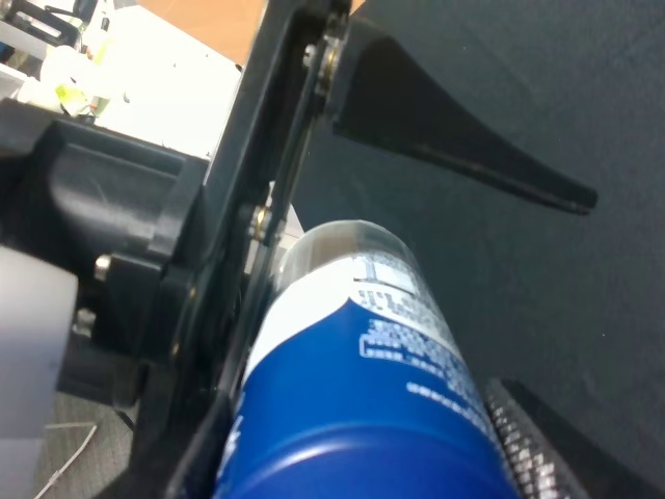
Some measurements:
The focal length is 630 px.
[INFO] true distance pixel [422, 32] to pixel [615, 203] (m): 0.236
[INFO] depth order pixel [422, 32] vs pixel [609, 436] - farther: pixel [422, 32]
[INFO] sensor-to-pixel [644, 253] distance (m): 0.416
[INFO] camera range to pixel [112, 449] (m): 2.256
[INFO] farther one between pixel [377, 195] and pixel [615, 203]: pixel [377, 195]
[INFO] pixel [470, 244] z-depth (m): 0.489
